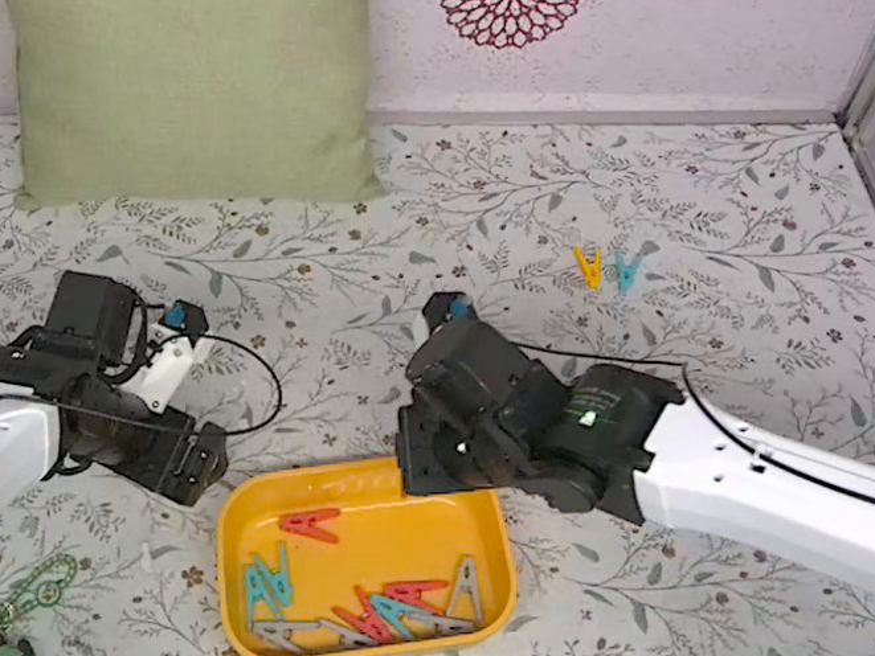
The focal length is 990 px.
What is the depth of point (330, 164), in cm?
109.7
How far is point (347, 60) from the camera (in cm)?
103.6
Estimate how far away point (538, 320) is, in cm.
105.9
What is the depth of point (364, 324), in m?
1.058
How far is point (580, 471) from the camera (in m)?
0.561
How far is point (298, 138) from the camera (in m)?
1.057
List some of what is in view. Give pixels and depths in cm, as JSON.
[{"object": "green cushion pillow", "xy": [256, 36], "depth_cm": 100.1}, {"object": "grey clothespin", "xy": [276, 632], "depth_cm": 83.6}, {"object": "teal clothespin", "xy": [392, 615], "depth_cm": 84.5}, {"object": "grey clothespin", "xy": [467, 566], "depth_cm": 87.1}]
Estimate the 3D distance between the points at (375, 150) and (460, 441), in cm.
58.9
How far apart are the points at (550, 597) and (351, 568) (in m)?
0.177
